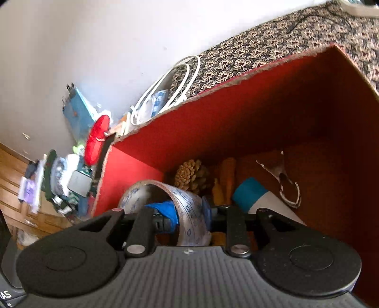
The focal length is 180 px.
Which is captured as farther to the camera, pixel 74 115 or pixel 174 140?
pixel 74 115

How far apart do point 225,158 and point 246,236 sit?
0.606ft

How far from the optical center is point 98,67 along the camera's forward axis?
53.2 cm

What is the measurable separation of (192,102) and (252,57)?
25.8 cm

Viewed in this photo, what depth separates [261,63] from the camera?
0.966 ft

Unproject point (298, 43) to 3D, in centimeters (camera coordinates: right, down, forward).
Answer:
(21.6, -22.1, 24.9)

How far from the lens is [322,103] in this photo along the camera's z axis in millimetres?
131

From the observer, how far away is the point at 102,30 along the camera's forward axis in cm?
40.6

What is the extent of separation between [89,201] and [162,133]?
20.37 inches

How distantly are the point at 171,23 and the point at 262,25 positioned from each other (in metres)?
0.251

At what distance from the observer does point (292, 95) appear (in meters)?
0.134

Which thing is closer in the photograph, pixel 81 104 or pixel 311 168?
pixel 311 168

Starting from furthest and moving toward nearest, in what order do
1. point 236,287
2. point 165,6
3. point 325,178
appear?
point 165,6 → point 325,178 → point 236,287

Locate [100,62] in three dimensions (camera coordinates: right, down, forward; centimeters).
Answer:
(-32.1, -33.4, 51.2)

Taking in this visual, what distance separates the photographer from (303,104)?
0.459ft

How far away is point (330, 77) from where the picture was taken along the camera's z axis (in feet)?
0.341

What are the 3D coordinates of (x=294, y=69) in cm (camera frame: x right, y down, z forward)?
(8.3, -6.8, 11.1)

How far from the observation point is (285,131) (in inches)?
6.95

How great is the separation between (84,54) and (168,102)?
42.0 cm

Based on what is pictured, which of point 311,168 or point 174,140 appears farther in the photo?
point 174,140

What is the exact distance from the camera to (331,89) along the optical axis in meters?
0.114

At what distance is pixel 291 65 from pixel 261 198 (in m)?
0.136

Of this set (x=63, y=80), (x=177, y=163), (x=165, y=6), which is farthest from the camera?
(x=63, y=80)
